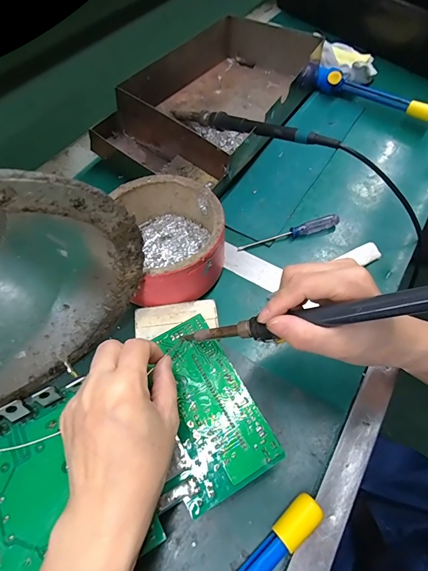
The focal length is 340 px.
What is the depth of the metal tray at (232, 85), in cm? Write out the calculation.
Edges: (264, 23), (129, 178)
Actual span across the line of sight ≈ 28.0 cm
Span in pixels = sqrt((264 - 129)^2 + (178 - 23)^2) = 206 px
Depth = focal length * actual span / span in pixels = 340 * 28.0 / 206 = 46.2 cm
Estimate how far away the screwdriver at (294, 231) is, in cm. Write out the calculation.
Edges: (238, 247), (339, 222)
Actual span across the line of sight ≈ 11.5 cm
Span in pixels = sqrt((339 - 238)^2 + (247 - 222)^2) = 104 px
Depth = focal length * actual span / span in pixels = 340 * 11.5 / 104 = 37.6 cm
